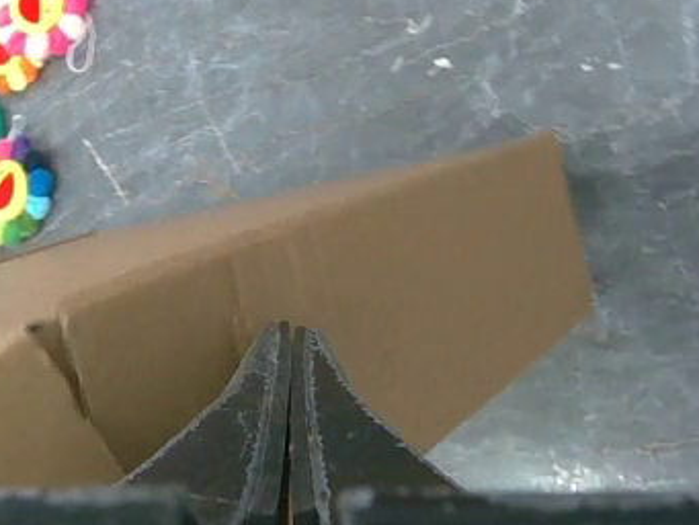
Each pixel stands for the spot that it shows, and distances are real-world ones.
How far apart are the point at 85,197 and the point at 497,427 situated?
0.978 ft

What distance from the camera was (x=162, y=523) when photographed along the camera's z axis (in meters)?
0.03

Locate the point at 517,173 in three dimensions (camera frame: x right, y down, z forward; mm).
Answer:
(51, -28, 249)

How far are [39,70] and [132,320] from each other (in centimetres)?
45.9

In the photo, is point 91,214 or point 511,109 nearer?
point 511,109

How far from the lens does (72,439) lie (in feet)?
0.41

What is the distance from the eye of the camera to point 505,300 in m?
0.24

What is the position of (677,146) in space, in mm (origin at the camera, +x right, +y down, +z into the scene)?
(115, -41, 287)

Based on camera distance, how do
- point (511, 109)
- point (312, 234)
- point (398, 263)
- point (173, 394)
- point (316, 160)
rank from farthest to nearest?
point (316, 160) > point (511, 109) > point (398, 263) > point (312, 234) > point (173, 394)

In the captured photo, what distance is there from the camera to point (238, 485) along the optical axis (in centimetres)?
7.8

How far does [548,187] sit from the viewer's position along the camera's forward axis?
266 millimetres

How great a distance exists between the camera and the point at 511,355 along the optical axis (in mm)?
239

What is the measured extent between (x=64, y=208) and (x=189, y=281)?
1.273 ft

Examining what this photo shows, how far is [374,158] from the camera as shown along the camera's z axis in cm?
36.2

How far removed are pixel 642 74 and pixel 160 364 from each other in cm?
23.0

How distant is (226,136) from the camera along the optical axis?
41.9 centimetres

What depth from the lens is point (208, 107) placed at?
431mm

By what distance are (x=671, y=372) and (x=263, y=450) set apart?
225 millimetres

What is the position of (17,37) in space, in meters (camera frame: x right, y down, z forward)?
(-0.219, -0.148, 0.509)

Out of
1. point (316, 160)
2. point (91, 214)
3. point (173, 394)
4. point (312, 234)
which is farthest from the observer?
point (91, 214)

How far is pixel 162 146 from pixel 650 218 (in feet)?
0.89

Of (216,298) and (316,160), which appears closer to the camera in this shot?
(216,298)
